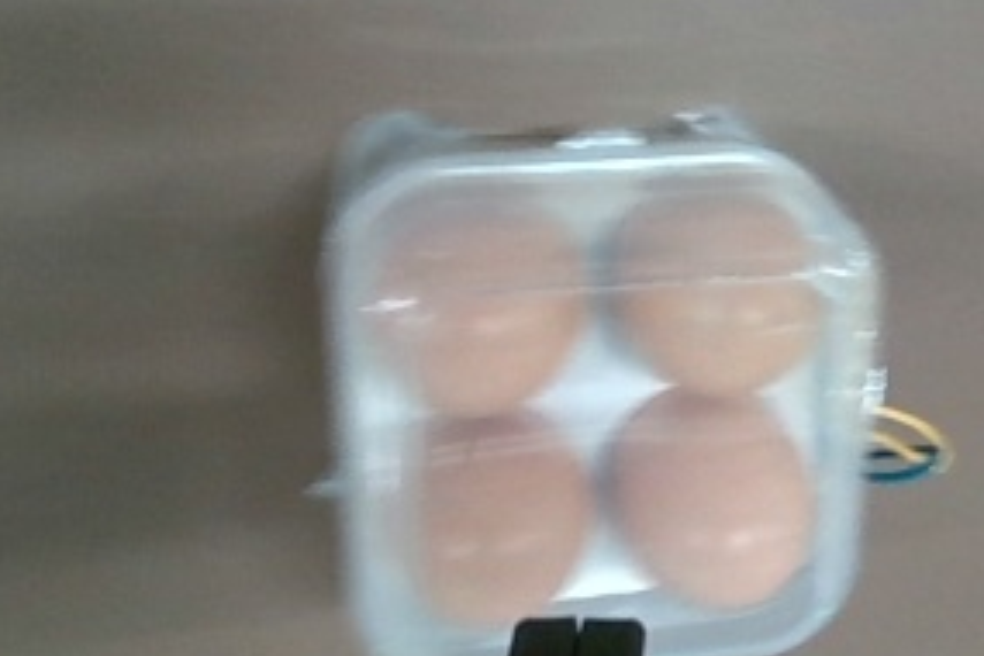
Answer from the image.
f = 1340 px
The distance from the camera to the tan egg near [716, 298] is 25 centimeters.
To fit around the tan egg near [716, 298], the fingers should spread 4 centimeters.
